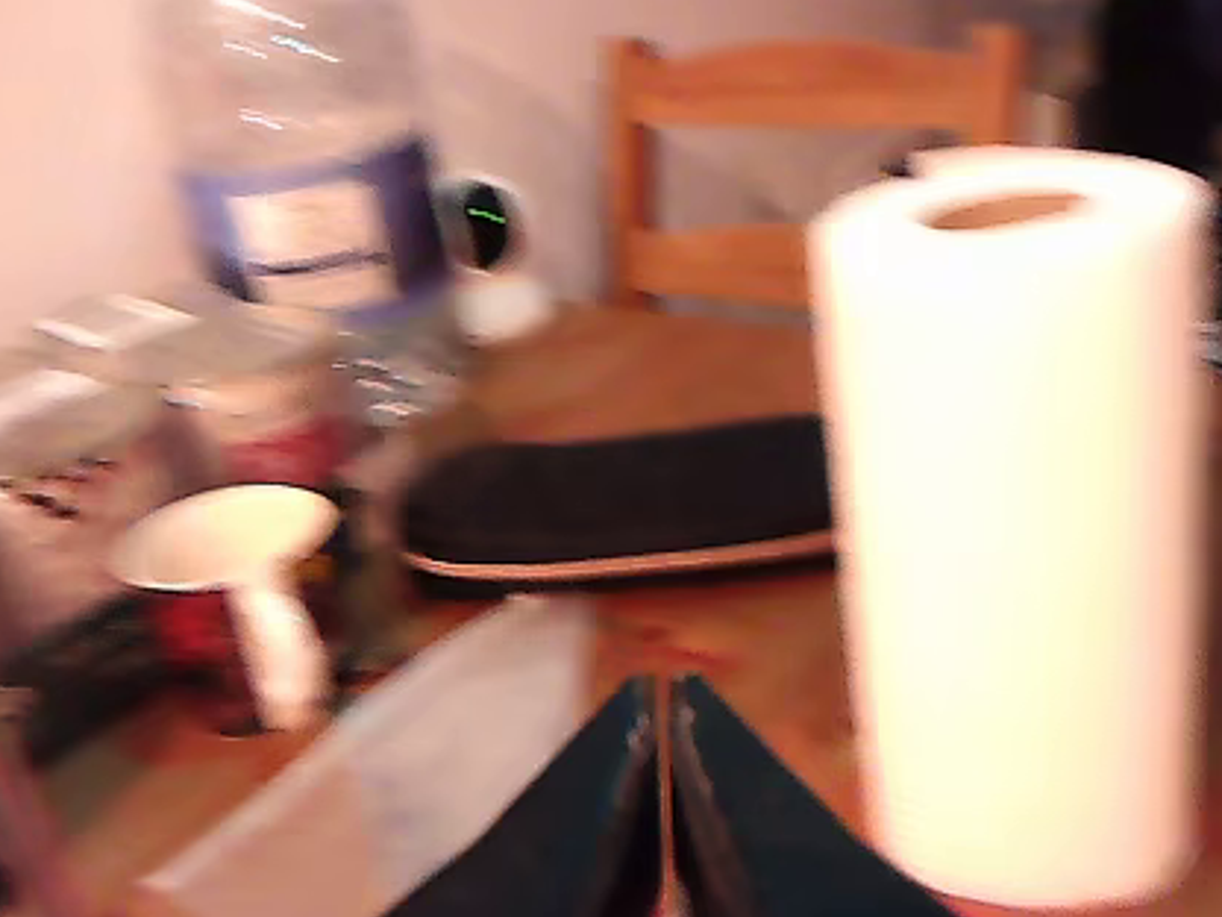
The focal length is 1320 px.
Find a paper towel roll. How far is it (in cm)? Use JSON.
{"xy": [1011, 301], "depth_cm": 33.2}
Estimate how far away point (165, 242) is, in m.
0.818
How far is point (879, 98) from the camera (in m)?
0.903
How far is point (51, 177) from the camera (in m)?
0.755
